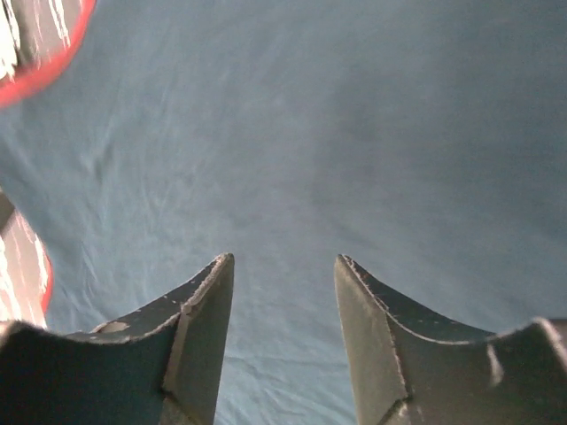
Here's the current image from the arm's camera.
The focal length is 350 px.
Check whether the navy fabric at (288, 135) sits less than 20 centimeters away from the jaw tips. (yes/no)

yes

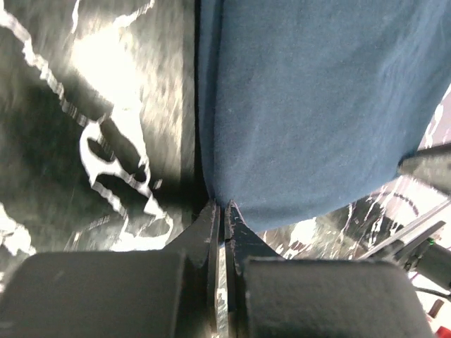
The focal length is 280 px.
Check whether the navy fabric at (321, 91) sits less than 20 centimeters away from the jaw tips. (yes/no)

yes

